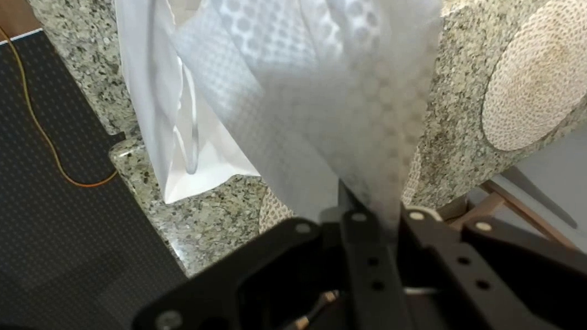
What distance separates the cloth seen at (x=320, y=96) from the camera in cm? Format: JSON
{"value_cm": 15}
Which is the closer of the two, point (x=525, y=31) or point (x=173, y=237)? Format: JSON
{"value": "point (x=173, y=237)"}
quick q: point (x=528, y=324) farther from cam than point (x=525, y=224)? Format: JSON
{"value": false}
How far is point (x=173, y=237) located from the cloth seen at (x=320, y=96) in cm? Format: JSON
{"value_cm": 56}
